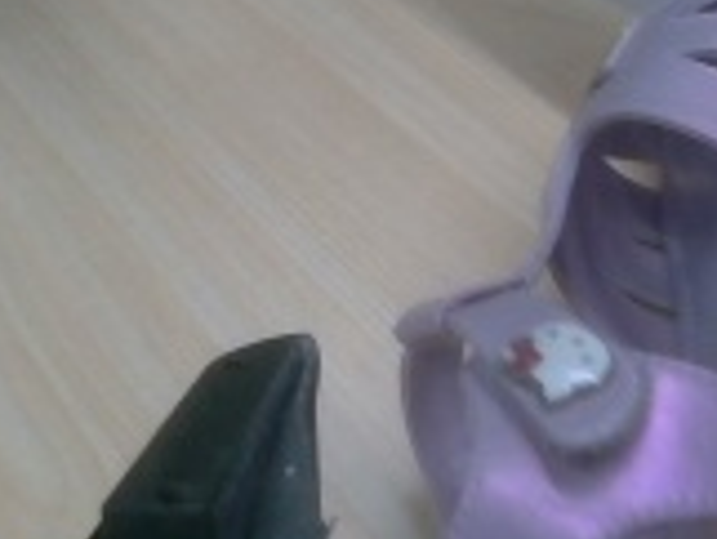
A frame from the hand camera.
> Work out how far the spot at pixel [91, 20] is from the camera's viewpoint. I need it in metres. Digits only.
0.329
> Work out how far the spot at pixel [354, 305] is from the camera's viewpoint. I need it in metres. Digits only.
0.232
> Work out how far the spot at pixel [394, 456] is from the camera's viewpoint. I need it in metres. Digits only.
0.202
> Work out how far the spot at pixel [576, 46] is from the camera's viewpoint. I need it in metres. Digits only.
0.298
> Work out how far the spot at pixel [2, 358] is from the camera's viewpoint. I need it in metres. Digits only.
0.231
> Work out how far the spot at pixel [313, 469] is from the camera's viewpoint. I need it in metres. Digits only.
0.093
